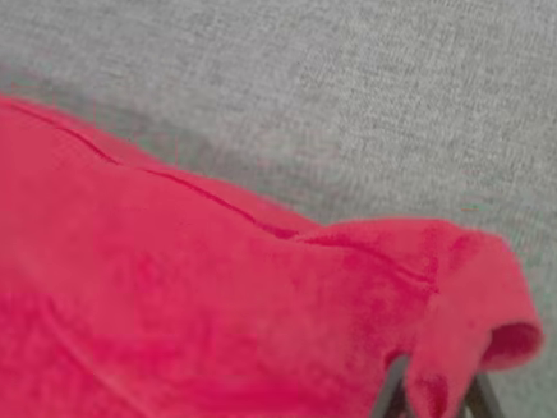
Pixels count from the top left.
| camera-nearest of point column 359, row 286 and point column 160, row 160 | Point column 359, row 286. |
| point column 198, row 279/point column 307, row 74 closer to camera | Point column 198, row 279. |
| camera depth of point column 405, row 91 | 17.7cm. |
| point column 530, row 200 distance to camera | 15.8cm. |
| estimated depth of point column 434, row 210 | 16.3cm. |
